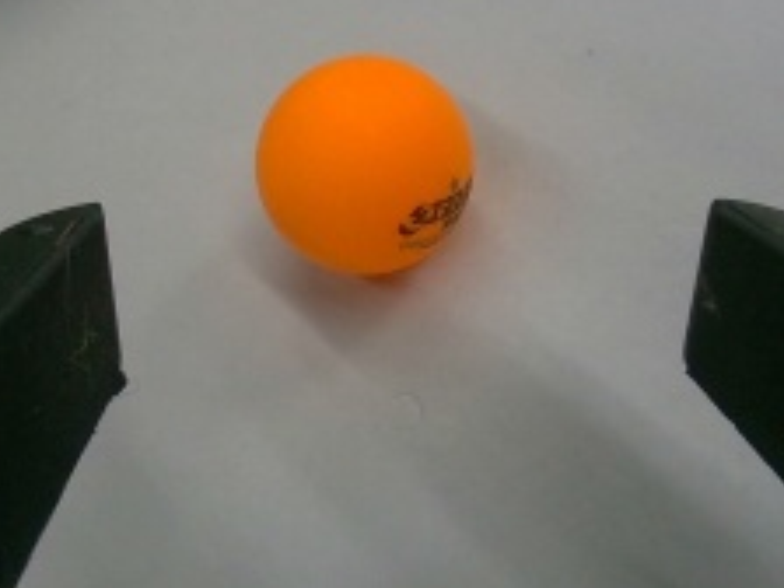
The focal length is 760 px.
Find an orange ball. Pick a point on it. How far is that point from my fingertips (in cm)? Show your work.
Where the fingertips would meet: pixel (408, 306), depth ≈ 11.2 cm
Orange ball: pixel (362, 141), depth ≈ 12.3 cm
Forward = object depth - fingertip depth = 12.3 - 11.2 = 1.1 cm
Right of the fingertips ≈ -0.7 cm
Down from the fingertips ≈ -2.6 cm
Distance = √(forward² + right² + down²) = √(1.1² + (-0.7)² + (-2.6)²) = 2.9 cm
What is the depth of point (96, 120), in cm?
19.2
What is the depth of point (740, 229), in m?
0.087
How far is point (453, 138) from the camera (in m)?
0.128
